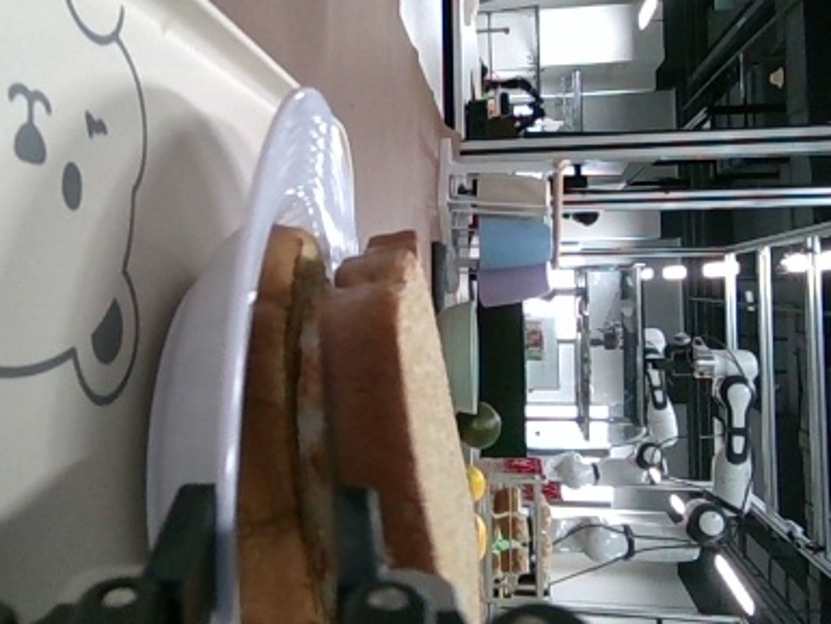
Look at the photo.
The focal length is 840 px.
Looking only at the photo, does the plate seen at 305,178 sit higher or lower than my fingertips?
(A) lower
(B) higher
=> B
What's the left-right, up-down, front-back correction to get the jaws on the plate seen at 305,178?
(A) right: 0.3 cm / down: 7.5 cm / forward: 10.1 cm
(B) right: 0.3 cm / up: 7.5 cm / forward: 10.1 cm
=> B
